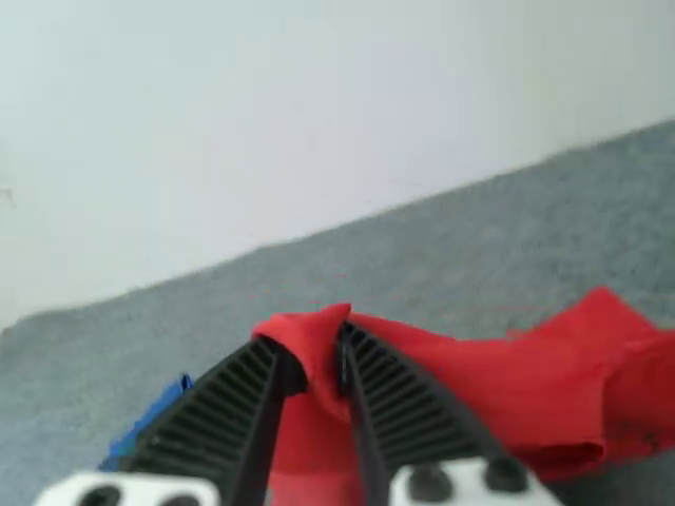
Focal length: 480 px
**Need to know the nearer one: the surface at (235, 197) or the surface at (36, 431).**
surface at (36, 431)

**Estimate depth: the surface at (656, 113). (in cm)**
58.9

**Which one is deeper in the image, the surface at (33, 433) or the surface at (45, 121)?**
surface at (45, 121)

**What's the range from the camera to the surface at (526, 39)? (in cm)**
56.0

